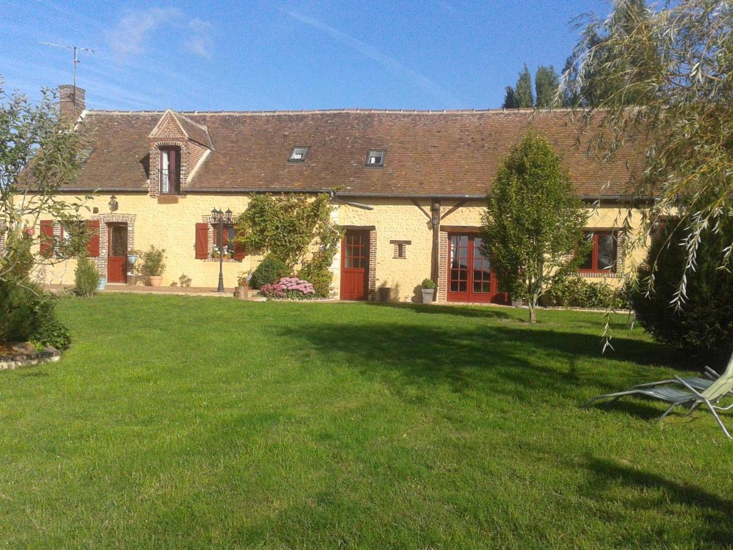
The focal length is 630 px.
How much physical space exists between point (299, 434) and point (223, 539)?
1663 mm

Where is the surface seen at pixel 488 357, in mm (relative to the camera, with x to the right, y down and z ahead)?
(1574, 1064, 8133)

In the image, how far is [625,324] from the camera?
11.7m

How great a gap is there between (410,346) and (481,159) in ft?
33.6

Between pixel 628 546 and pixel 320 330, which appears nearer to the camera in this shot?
pixel 628 546

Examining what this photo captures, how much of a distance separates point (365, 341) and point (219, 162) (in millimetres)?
11942

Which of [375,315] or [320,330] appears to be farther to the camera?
[375,315]

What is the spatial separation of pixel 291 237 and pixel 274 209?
94cm

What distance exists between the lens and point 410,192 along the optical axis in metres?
17.2

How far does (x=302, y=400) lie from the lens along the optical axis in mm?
5848

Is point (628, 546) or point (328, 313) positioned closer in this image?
point (628, 546)

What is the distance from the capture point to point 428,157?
60.4 ft

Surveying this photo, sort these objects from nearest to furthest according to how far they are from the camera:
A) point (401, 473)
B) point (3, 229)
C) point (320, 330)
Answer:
point (401, 473) < point (3, 229) < point (320, 330)

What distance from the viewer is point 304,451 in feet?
14.4

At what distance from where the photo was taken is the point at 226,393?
609 centimetres

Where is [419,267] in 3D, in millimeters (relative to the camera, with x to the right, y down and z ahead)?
(1456, -194, 17438)

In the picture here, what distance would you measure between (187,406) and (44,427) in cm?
115

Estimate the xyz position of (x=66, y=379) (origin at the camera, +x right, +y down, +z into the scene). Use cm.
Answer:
(-318, 110, 670)

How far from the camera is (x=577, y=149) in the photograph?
7168 millimetres

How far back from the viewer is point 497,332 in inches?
424

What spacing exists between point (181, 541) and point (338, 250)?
1494cm

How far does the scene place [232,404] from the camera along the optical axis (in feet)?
18.7

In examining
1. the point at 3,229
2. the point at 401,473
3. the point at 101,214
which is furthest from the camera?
the point at 101,214
